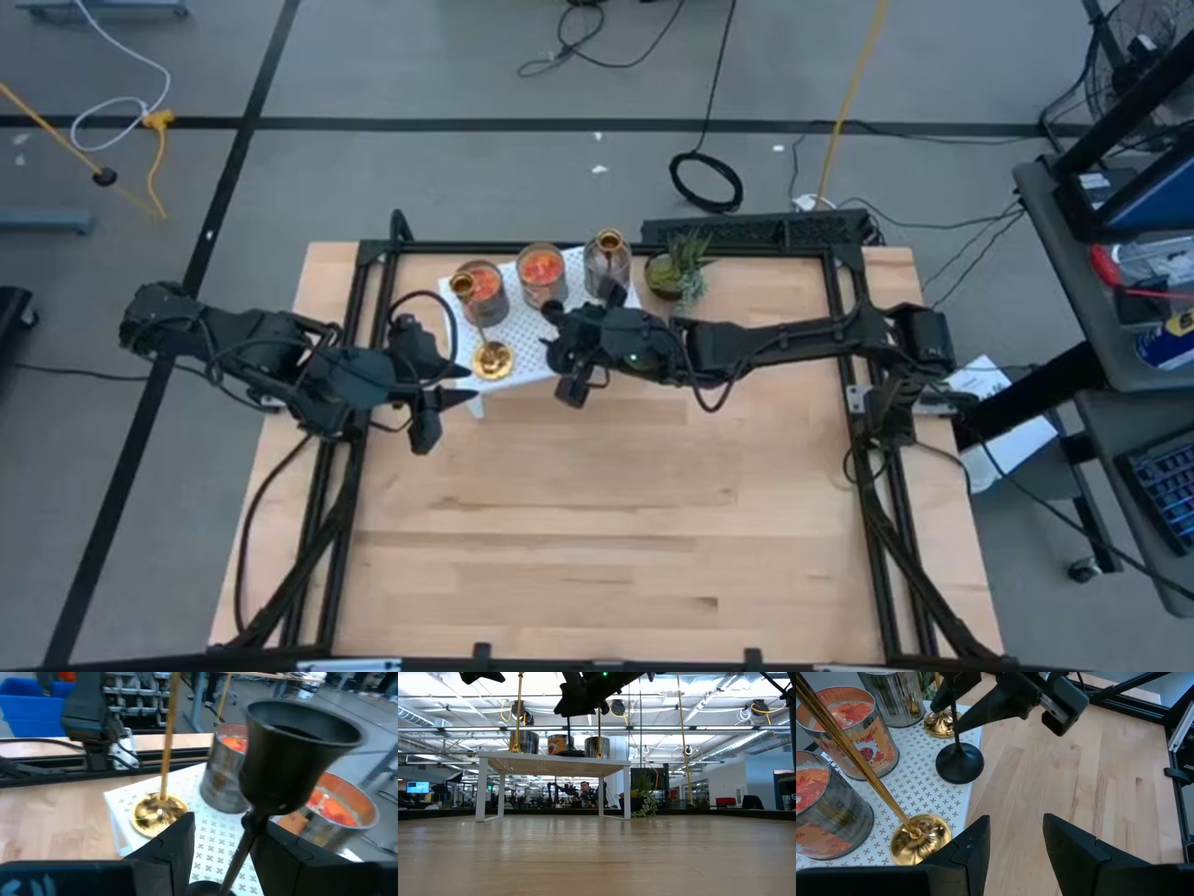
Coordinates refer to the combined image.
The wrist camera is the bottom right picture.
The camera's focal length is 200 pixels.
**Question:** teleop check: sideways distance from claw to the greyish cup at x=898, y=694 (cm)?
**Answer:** left 14.9

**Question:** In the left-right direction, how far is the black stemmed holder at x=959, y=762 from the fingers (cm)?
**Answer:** left 6.2

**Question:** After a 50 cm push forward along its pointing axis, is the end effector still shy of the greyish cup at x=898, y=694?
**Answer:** No

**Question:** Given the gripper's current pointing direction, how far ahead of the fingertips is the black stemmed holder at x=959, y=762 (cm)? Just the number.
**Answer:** 17.5

